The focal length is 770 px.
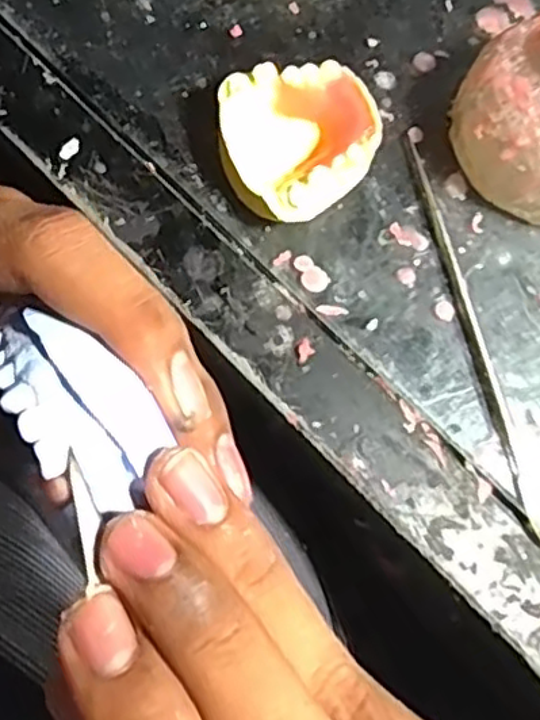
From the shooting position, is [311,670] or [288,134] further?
[288,134]

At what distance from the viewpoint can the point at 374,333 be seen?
0.296 m

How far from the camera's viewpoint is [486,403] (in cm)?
29.2

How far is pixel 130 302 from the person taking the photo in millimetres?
159

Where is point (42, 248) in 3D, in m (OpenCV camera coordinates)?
(-0.048, -0.024, 0.157)

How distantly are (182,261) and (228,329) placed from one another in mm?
32

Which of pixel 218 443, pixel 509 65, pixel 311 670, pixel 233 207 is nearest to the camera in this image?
pixel 311 670

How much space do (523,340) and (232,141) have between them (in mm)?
133

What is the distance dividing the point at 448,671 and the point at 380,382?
6.39 inches

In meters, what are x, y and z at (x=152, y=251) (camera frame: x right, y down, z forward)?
(-0.046, -0.044, 0.297)

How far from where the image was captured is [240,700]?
0.133 meters

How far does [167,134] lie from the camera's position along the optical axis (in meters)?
0.307

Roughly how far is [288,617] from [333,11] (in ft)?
0.869

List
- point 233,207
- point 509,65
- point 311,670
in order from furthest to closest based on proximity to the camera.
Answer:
point 233,207, point 509,65, point 311,670

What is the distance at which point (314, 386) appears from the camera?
292 mm

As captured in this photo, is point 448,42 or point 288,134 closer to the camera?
point 288,134

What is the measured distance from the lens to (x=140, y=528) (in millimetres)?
148

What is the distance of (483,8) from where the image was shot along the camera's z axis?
0.327 m

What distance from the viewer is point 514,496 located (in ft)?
0.943

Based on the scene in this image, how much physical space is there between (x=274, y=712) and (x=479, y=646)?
276 millimetres

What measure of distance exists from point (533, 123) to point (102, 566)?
0.683 feet

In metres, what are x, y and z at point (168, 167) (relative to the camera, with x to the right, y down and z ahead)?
(-0.042, -0.079, 0.304)

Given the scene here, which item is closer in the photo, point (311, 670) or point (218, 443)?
point (311, 670)
